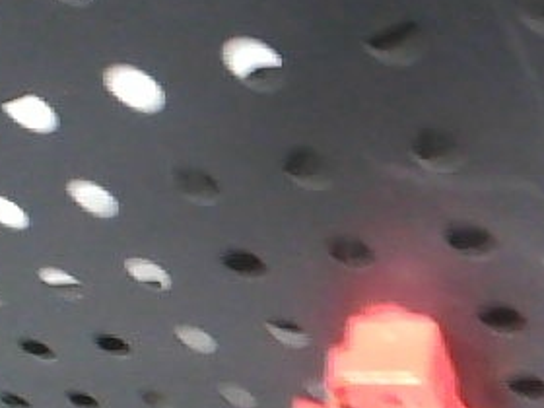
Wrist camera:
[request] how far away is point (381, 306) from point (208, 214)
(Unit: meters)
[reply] 0.029 meters.
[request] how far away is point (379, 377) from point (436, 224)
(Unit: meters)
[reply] 0.023 meters.
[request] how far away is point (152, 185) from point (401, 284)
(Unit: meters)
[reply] 0.039 meters.
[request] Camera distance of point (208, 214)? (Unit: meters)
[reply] 0.139 meters.
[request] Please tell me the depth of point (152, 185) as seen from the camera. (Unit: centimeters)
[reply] 13.8 centimeters.
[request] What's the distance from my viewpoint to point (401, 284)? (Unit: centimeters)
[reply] 13.9 centimeters.
